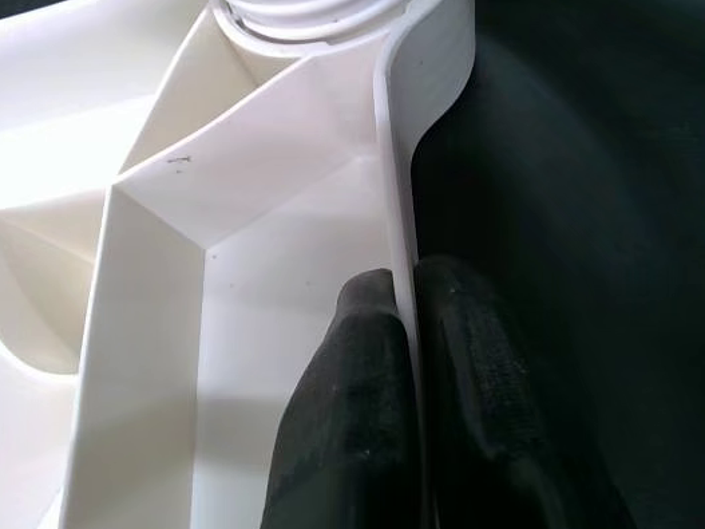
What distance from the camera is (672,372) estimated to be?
9.7cm

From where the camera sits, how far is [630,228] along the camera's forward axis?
0.109 metres

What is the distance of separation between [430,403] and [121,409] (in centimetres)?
7.0

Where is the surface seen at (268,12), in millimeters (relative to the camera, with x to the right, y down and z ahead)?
(-17, -50, 107)

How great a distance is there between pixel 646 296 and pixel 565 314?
0.015m

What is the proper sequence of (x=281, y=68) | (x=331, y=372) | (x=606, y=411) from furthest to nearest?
(x=281, y=68) → (x=606, y=411) → (x=331, y=372)

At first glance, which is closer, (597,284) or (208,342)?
(597,284)

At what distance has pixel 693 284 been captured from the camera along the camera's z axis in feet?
0.333

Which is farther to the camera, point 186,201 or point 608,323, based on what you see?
point 186,201

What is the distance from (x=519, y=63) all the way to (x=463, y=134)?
0.025 metres

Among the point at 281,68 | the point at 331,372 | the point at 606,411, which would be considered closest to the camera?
the point at 331,372

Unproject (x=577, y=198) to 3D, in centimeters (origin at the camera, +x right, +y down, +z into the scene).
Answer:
(4.8, -1.4, 11.4)

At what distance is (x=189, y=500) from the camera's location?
118 millimetres

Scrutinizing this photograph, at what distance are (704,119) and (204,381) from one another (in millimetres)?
125

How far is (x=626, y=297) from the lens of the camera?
10.4 centimetres

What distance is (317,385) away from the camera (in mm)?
65

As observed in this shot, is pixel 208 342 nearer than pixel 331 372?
No

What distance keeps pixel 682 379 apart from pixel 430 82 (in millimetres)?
83

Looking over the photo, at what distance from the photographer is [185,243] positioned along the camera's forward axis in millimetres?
144

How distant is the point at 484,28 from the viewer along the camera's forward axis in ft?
0.435

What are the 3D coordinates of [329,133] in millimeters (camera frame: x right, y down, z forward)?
(-5, -32, 131)

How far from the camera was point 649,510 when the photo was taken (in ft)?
0.294
